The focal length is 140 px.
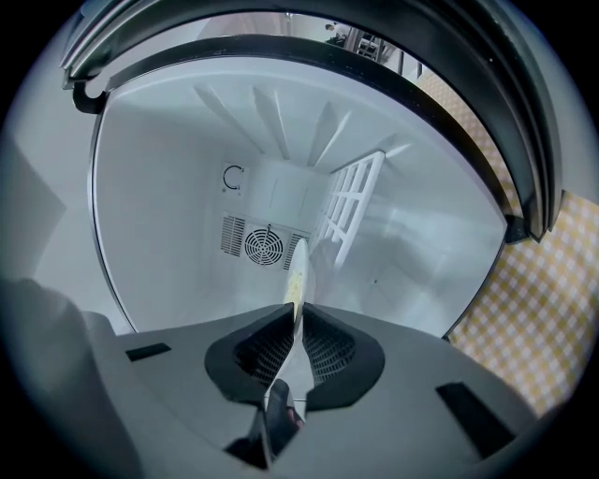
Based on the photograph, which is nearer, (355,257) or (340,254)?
(340,254)

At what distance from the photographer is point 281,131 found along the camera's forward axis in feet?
0.35

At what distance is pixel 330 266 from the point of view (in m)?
0.13

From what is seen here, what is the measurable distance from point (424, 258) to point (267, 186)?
0.29m

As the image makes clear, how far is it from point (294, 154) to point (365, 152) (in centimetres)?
10.5

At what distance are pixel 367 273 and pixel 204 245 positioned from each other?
377 millimetres

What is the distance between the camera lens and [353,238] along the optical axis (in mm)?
105

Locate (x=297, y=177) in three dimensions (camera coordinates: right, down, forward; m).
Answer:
(-0.005, -0.107, 0.247)

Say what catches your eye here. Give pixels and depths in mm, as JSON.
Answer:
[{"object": "round fan vent", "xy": [265, 244], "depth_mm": 284}]

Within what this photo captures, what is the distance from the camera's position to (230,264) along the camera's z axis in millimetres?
307

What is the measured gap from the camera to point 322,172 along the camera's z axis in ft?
0.77

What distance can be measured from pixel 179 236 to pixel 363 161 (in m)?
0.28

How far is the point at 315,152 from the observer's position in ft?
0.47

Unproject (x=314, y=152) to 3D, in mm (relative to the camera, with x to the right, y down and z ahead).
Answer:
(15, -91, 140)

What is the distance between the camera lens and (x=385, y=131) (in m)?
0.06

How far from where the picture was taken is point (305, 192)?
0.26 m

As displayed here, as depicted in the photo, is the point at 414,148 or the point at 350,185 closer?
the point at 414,148

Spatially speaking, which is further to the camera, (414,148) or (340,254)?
(340,254)
